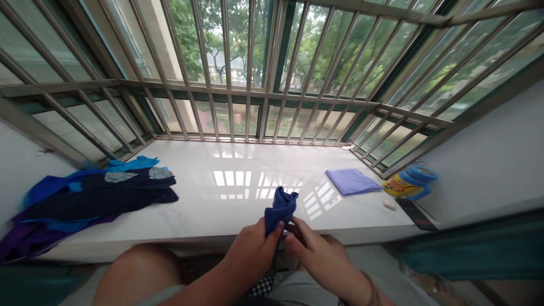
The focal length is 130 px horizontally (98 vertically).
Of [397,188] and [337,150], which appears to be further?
[337,150]

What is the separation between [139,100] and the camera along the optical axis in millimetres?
738

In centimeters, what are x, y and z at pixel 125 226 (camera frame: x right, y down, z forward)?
(-44.6, 32.3, 41.0)

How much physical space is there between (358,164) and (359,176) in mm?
259

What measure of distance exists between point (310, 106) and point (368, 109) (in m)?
0.42

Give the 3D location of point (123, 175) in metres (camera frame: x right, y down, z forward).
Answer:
(-0.583, 0.141, 0.530)

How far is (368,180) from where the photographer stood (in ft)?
2.36

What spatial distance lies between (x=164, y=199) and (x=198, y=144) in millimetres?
522

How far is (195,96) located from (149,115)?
352 mm

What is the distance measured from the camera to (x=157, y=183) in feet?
1.81

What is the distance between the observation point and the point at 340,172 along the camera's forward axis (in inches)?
29.59

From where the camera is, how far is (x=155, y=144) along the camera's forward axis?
0.94 metres

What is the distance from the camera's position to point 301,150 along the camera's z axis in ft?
3.60

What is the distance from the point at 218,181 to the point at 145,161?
2.805 feet

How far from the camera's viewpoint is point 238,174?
1.35 m

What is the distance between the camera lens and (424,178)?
563 mm

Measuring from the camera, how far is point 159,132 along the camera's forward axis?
37.52 inches

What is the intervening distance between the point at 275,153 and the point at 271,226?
0.87 meters

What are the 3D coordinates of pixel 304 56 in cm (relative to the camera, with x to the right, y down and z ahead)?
(18.3, -62.0, 66.7)
